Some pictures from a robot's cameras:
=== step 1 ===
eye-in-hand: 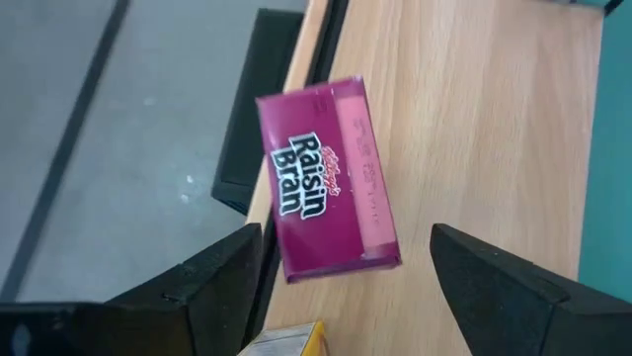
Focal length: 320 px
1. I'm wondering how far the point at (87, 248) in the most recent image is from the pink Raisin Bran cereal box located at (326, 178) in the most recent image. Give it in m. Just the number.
1.44
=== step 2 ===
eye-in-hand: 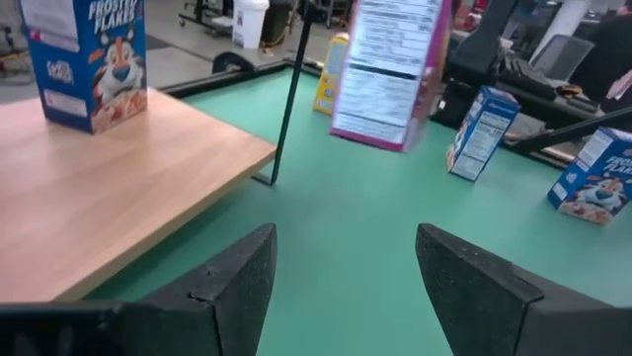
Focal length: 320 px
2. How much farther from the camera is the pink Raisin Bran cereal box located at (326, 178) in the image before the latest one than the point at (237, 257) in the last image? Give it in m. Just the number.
0.04
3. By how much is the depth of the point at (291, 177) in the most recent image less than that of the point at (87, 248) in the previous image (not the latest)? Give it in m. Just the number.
0.85
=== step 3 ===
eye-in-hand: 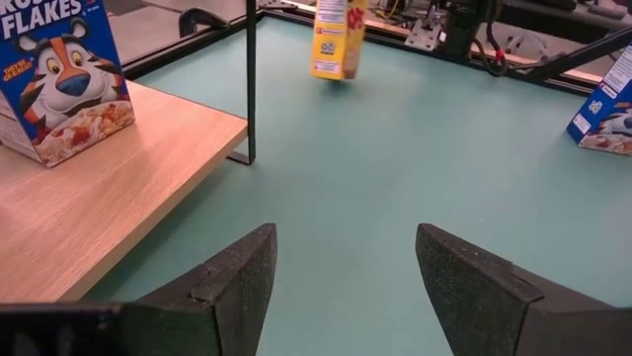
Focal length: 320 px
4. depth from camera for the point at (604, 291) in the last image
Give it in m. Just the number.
0.24
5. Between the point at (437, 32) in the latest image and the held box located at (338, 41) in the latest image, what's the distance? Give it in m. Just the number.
0.32
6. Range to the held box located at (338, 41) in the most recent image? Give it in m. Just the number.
0.38
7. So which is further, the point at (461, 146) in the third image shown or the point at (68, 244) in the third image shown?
point at (461, 146) in the third image shown
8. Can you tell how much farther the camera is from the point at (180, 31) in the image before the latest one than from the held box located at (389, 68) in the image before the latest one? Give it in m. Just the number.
3.67
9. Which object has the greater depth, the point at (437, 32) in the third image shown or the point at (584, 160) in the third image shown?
point at (437, 32) in the third image shown
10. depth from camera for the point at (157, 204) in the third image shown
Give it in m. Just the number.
0.20
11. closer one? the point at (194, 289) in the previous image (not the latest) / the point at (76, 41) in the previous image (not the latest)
point at (194, 289) in the previous image (not the latest)
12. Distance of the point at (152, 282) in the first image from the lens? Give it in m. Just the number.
0.07
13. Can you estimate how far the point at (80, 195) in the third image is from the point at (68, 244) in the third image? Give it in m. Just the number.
0.04
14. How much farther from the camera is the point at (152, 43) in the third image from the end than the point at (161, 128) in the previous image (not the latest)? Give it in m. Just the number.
1.07
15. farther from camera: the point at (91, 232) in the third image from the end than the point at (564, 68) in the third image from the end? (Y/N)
Y
